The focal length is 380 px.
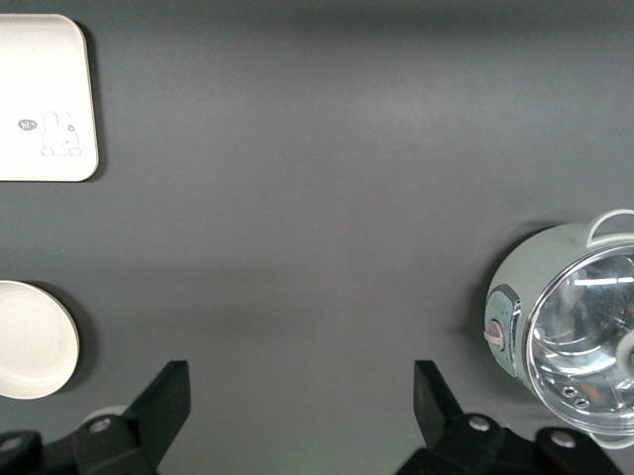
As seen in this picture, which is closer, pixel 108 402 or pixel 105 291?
pixel 105 291

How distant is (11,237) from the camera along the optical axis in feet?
1.93

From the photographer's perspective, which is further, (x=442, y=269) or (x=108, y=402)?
(x=108, y=402)

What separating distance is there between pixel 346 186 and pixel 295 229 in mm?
97

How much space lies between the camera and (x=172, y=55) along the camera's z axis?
526 mm

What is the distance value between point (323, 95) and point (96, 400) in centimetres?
61.7

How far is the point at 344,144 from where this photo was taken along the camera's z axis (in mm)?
542

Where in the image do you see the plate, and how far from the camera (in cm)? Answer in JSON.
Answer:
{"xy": [35, 337], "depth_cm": 61.4}

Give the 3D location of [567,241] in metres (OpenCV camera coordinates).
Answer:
(0.305, 0.004, 0.469)

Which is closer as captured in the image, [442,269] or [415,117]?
[415,117]

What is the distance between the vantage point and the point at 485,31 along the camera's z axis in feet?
1.66

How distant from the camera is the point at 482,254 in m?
0.57

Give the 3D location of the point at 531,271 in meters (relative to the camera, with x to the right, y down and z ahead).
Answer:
(0.265, 0.041, 0.476)

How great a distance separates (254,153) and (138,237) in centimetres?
22.1

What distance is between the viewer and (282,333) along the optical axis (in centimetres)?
60.4

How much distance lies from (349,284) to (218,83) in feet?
1.13

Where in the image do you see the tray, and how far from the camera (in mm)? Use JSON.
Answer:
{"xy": [45, 99], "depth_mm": 539}

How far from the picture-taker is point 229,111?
538mm

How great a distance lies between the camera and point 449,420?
112mm
